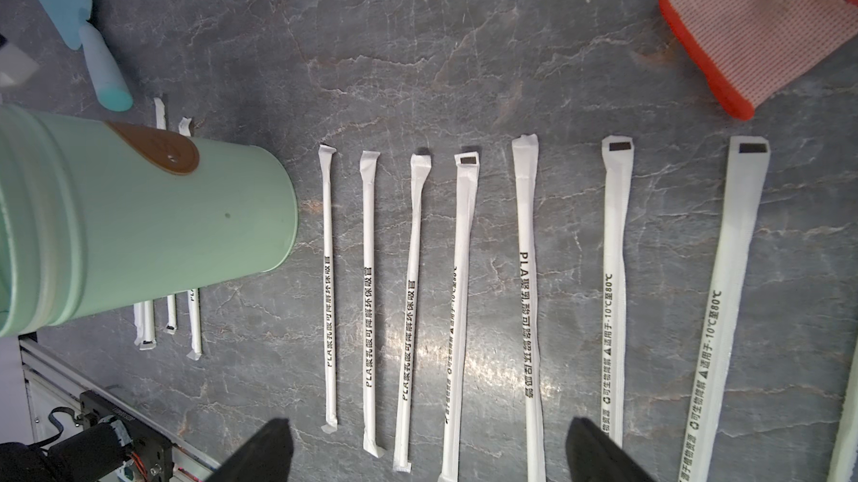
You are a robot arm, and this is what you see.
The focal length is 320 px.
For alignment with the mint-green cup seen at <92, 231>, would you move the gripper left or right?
left
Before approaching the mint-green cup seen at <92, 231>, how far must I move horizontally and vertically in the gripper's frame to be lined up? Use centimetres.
left 16.1 centimetres and up 2.9 centimetres
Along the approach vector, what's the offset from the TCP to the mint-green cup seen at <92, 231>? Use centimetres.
approximately 7.9 centimetres
